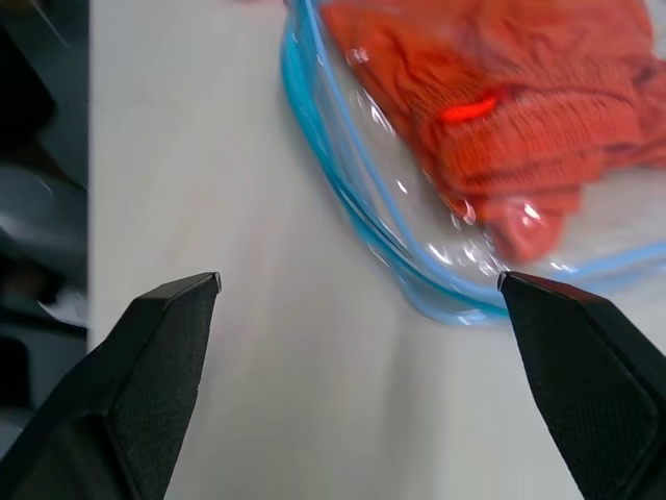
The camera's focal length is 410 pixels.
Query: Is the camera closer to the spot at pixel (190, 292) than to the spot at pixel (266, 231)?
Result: yes
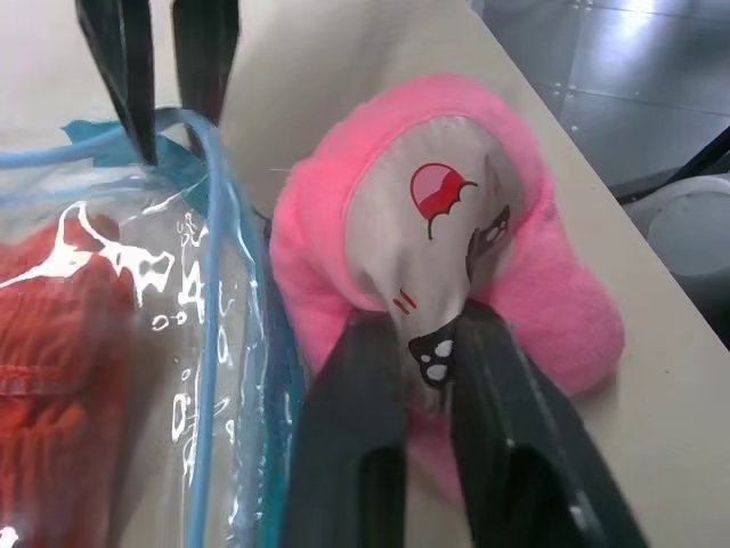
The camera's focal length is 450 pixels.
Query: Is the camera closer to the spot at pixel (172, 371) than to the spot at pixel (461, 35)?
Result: yes
